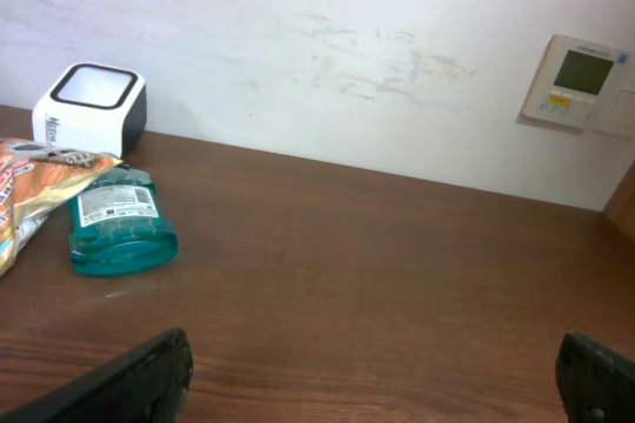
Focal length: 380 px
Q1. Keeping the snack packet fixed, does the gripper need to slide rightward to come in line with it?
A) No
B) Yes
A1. A)

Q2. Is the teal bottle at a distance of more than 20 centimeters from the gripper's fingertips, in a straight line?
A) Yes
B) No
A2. A)

